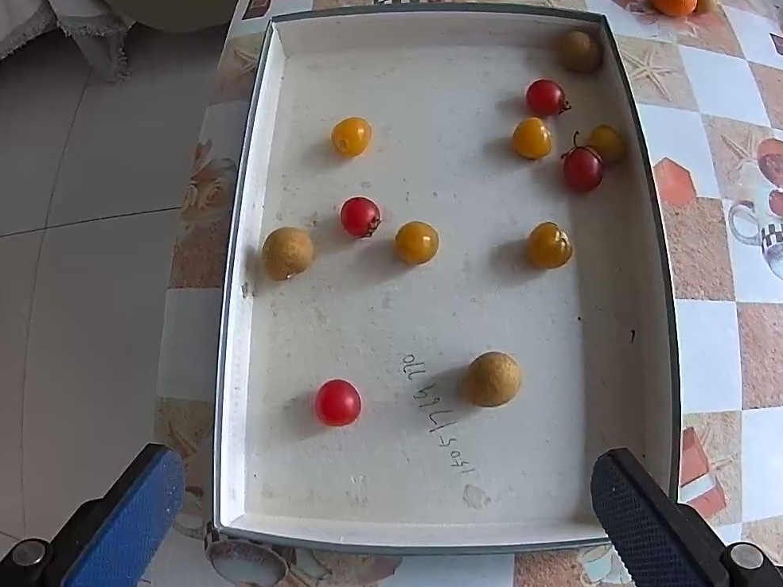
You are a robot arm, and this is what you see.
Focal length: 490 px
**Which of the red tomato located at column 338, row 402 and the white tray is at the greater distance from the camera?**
the white tray

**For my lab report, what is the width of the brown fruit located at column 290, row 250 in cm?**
2.6 cm

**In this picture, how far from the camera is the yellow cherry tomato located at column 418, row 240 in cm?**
23.2 cm

